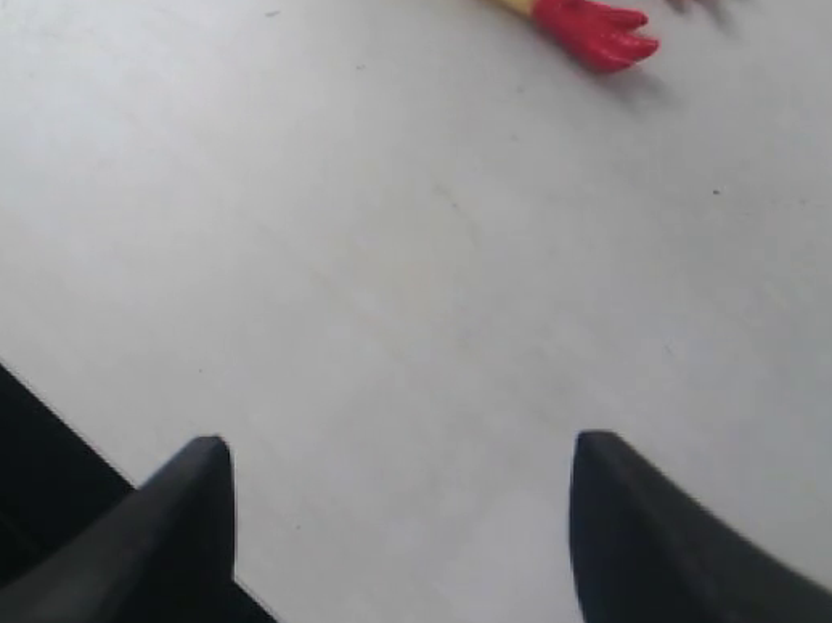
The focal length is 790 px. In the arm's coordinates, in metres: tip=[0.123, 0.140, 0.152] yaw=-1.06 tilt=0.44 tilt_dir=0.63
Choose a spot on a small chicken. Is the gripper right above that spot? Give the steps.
Small chicken: pixel (599, 32)
Spot straight below the gripper: (416, 404)
Offset right in the image ≈ 0.063 m
Offset up in the image ≈ 0.135 m
Image right, in the arm's axes = (cos(yaw), sin(yaw)) = (cos(-1.06), sin(-1.06)) = (0.489, -0.872)
Image up, in the arm's axes = (-sin(yaw), cos(yaw)) = (0.872, 0.489)
Move = offset right × image right + offset up × image up = 0.063 × (0.489, -0.872) + 0.135 × (0.872, 0.489) = (0.149, 0.011) m
New position = tip + move = (0.123, 0.140) + (0.149, 0.011) = (0.272, 0.151) m
Distance to move = √(0.149² + 0.011²) = 0.149 m
Lined up (within 0.02 m)? 0.149 ≥ 0.02, so no
